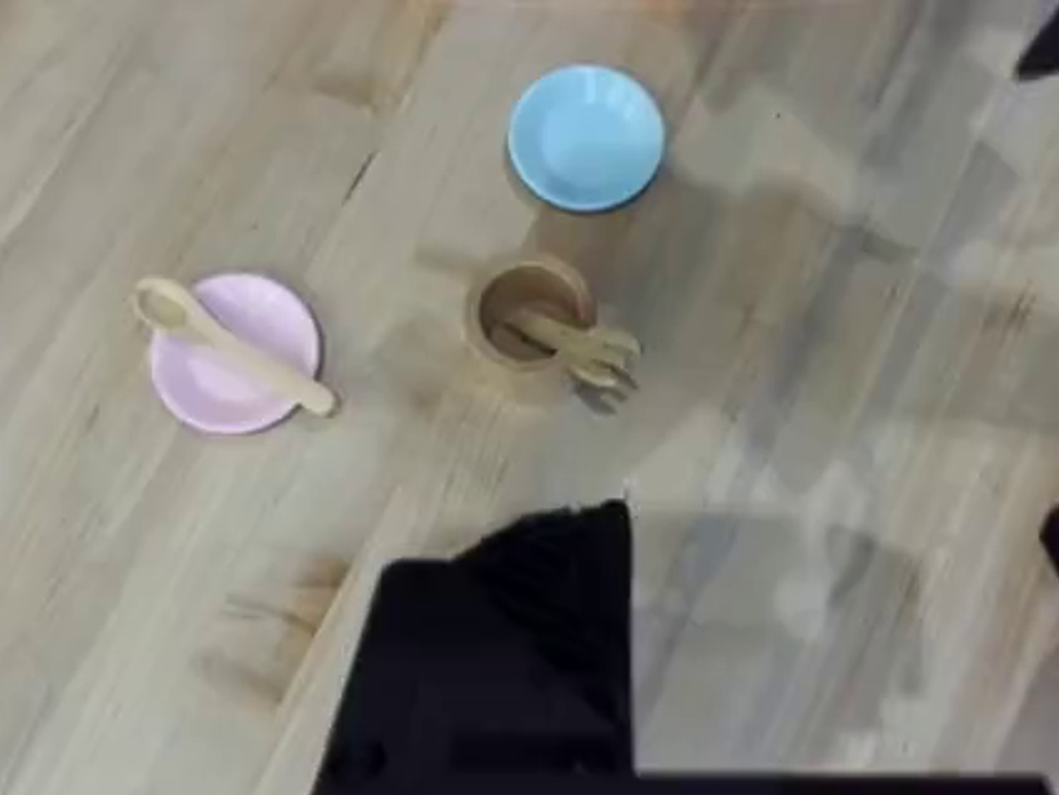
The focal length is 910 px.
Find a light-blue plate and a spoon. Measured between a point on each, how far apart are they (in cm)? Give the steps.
Light-blue plate: pixel (586, 120), depth ≈ 46.9 cm
Spoon: pixel (168, 307), depth ≈ 43.5 cm
Offset across the image ≈ 22.4 cm
Depth offset = 46.9 − 43.5 = 3.4 cm
Straight-line distance = √(offset across the image² + depth offset²) = √(22.4² + 3.4²) = 22.7 cm
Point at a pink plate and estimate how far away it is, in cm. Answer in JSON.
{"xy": [218, 399], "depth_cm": 43.7}
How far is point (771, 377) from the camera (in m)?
0.457
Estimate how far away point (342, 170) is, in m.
0.464
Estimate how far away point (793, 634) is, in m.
0.437
